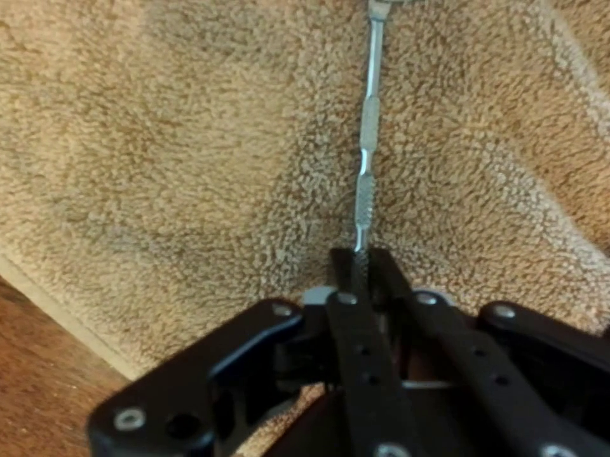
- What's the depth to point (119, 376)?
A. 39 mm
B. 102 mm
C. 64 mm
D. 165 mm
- D. 165 mm
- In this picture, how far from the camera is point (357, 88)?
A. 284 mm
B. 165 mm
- B. 165 mm
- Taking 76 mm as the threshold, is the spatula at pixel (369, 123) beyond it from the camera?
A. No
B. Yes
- B. Yes
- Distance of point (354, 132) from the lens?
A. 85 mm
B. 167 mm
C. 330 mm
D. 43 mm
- B. 167 mm
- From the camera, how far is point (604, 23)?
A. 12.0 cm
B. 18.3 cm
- B. 18.3 cm
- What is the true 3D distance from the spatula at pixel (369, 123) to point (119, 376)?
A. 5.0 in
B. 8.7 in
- A. 5.0 in
